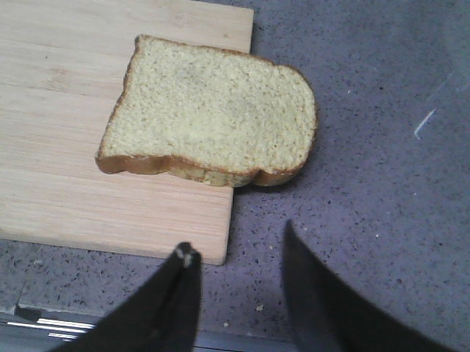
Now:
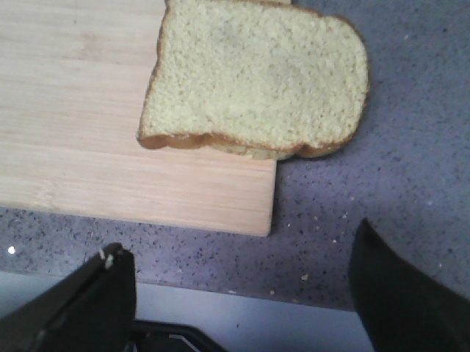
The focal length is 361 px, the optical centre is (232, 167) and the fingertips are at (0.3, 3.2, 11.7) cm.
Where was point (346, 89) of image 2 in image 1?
[297, 125]
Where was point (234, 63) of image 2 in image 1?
[196, 97]
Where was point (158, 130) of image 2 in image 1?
[119, 151]
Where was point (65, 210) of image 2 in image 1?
[9, 232]
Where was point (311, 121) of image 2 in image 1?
[266, 150]
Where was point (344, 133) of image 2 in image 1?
[296, 162]
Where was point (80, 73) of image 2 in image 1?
[45, 102]
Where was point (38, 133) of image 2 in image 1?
out of view
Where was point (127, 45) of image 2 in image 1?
[95, 80]
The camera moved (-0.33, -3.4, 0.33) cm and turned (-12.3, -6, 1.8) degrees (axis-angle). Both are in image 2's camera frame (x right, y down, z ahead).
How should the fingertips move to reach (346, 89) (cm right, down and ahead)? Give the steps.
Match in image 1: (297, 125)
Lens distortion: small
With the camera's turn undone = (297, 125) rotated by (12.3, 6, -1.8) degrees = (339, 38)
Disparity in y = 38 - 89 = -51 px
Pixels from centre = 38 - 167 = -129 px
Depth = (focal length * move down - pixels from centre * move ahead) / disparity = (361 * (-3.4) - (-129) * 0.33) / (-51) = (-1227.4 - (-42.57)) / (-51) = -1184.83 / (-51) = 23.2 cm
Right of the camera = (x - centre x) * depth / focal length = (346 - 232) * 23.2 / 361 = 7.3 cm
Down from the camera = (y - centre y) * depth / focal length = (89 - 167) * 23.2 / 361 = -5.0 cm
From the fingertips = (right, down, depth) - fingertips = (7.3, -5.0, 23.2) - (0.3, 3.2, 11.7) = (7.0, -8.2, 11.5) cm
Between the fingers? no
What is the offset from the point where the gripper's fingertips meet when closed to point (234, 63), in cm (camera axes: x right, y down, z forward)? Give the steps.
Match in image 1: (196, 97)
Lens distortion: small
With the camera's turn undone = (196, 97) rotated by (12.3, 6, -1.8) degrees = (229, 13)
Disparity in y = 13 - 63 = -50 px
Pixels from centre = 13 - 167 = -154 px
Depth = (focal length * move down - pixels from centre * move ahead) / disparity = (361 * (-3.4) - (-154) * 0.33) / (-50) = (-1227.4 - (-50.82)) / (-50) = -1176.58 / (-50) = 23.5 cm
Right of the camera = (x - centre x) * depth / focal length = (234 - 232) * 23.5 / 361 = 0.1 cm
Down from the camera = (y - centre y) * depth / focal length = (63 - 167) * 23.5 / 361 = -6.8 cm
From the fingertips = (right, down, depth) - fingertips = (0.1, -6.8, 23.5) - (0.3, 3.2, 11.7) = (-0.2, -10.0, 11.8) cm
Between the fingers? no
